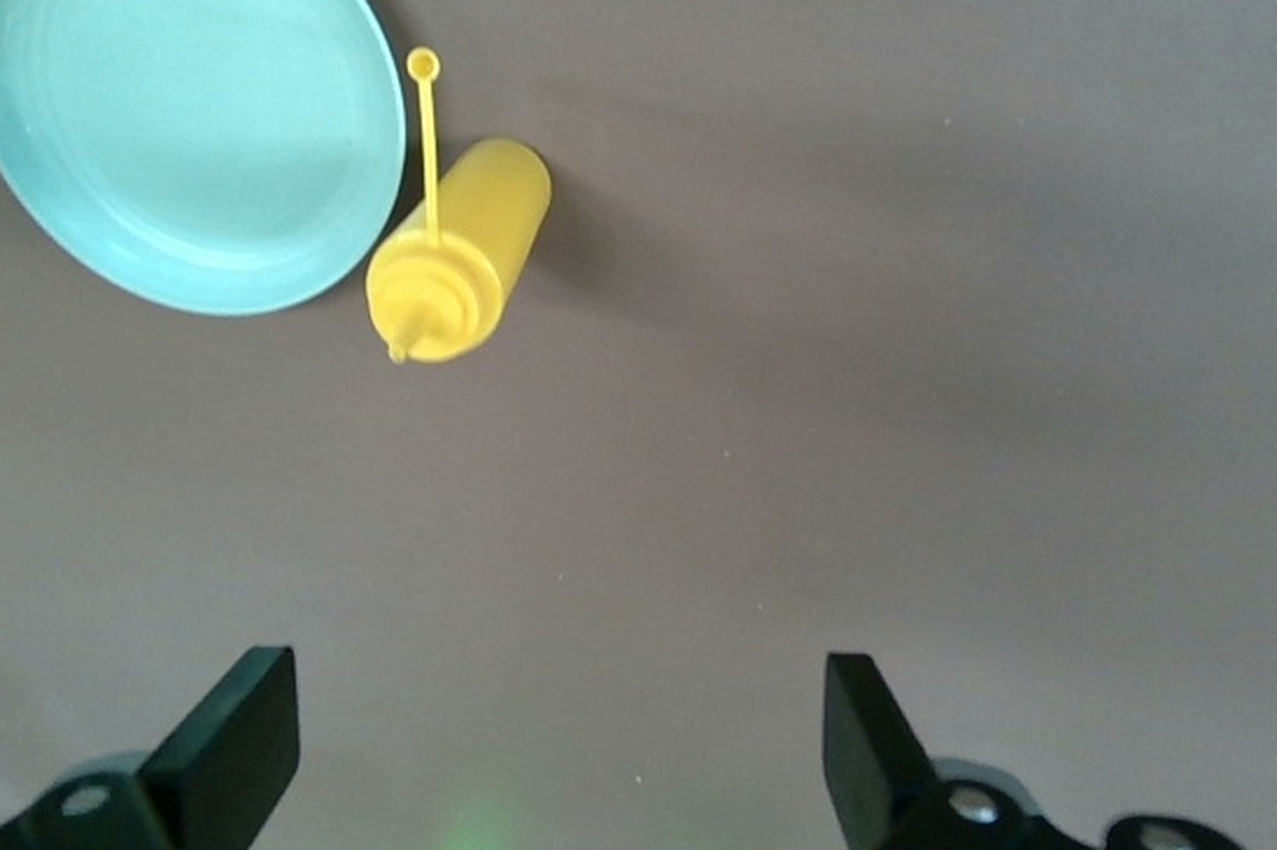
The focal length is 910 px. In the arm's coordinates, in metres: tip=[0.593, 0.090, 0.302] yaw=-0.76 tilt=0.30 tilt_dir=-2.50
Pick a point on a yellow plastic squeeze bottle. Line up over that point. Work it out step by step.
Yellow plastic squeeze bottle: at (443, 275)
Spot straight below the gripper: (629, 218)
Offset right in the picture ≈ -0.057 m
Offset up in the picture ≈ 0.022 m (as if seen from straight overhead; perspective puts the point's pixel below the landing spot)
Picture right, in the arm's axes = (cos(yaw), sin(yaw)) = (cos(-0.76), sin(-0.76)) = (0.725, -0.689)
Picture up, in the arm's axes = (-sin(yaw), cos(yaw)) = (0.689, 0.725)
Move = offset right · picture right + offset up · picture up = -0.057 · (0.725, -0.689) + 0.022 · (0.689, 0.725) = (-0.026, 0.055) m
Target = tip + move = (0.593, 0.090) + (-0.026, 0.055) = (0.567, 0.145) m
Length of the move = √((-0.026)² + 0.055²) = 0.061 m
Lined up already (within 0.02 m)? 0.061 ≥ 0.02, so no
